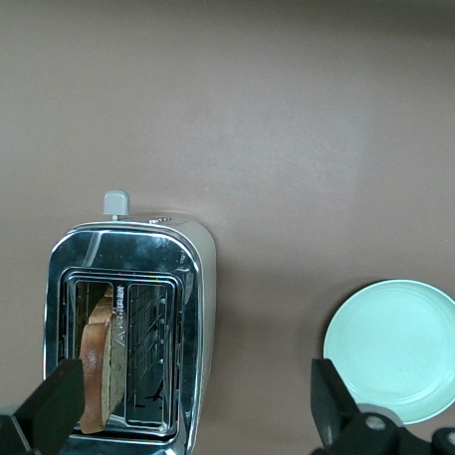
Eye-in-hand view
Would you say the toaster @ [152, 260] is less than 10 cm from the gripper's fingertips? (Y/N)
Answer: N
